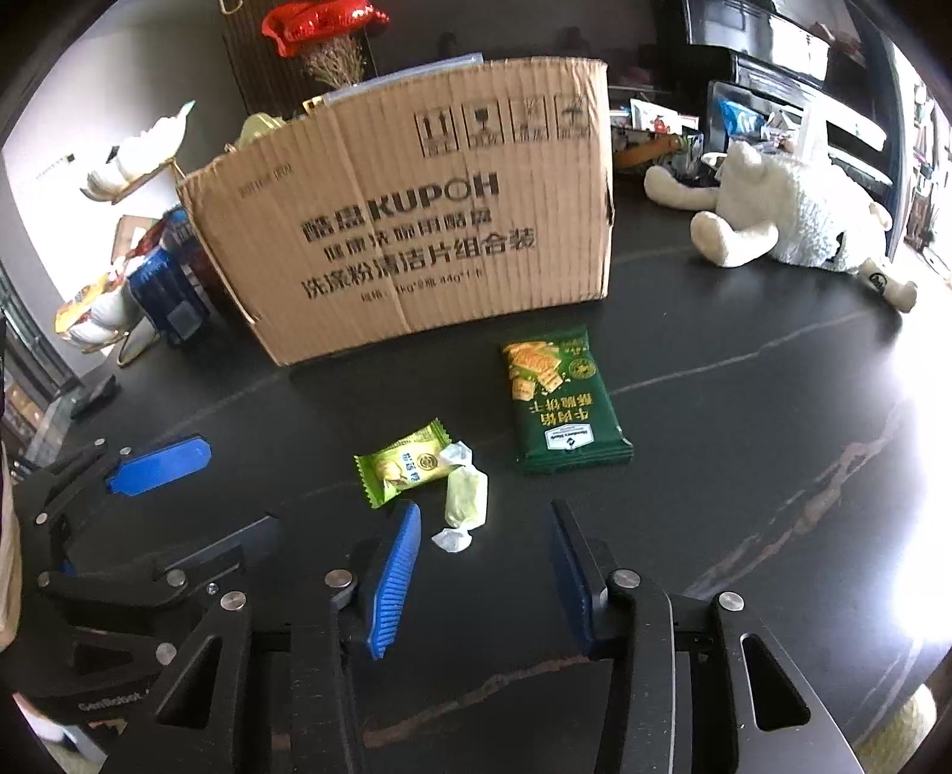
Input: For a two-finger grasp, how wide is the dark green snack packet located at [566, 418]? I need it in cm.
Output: The real width of the dark green snack packet located at [566, 418] is roughly 4.6 centimetres.
